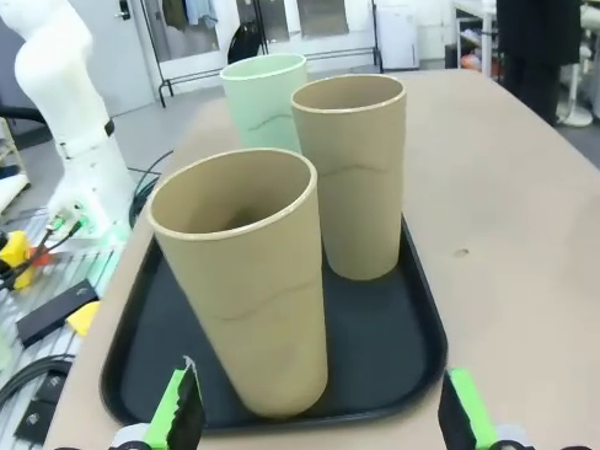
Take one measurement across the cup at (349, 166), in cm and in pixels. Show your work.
Real span ≈ 17.0 cm
Endpoints: (349, 75), (349, 278)
Span in the image = 278 - 75 = 203 px
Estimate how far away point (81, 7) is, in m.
3.173
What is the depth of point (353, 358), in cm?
31.4
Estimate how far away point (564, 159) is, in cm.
51.7
